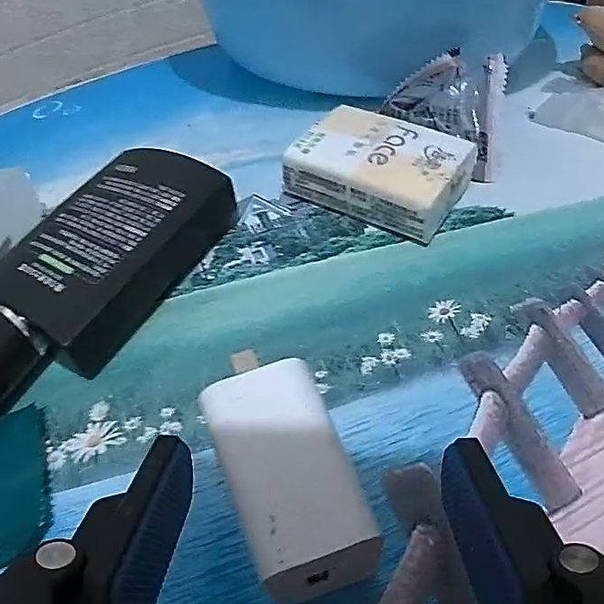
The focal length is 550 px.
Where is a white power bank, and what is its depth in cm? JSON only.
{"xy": [312, 537], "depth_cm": 9.8}
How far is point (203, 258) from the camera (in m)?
0.20
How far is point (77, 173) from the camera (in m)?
0.25
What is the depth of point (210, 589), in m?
0.12
